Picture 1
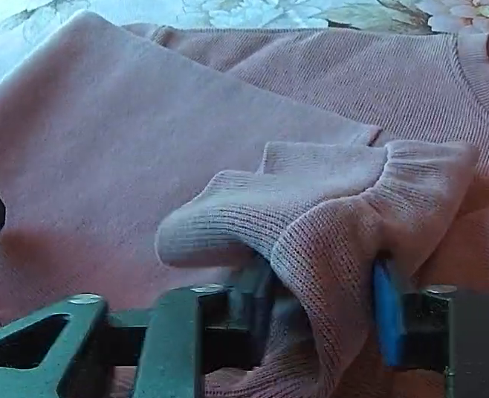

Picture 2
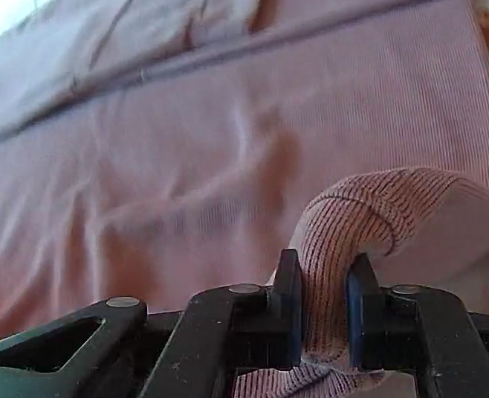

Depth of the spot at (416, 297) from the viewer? About 9.6 cm.
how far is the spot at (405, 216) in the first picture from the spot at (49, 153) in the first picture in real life About 17.4 cm.
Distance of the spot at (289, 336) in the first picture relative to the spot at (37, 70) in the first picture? About 21.9 cm.
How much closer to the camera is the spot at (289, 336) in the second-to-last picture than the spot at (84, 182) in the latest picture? 22.2 cm.
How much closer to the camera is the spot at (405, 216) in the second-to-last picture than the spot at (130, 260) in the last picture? 14.9 cm.
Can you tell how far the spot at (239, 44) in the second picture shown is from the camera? About 38.2 cm.
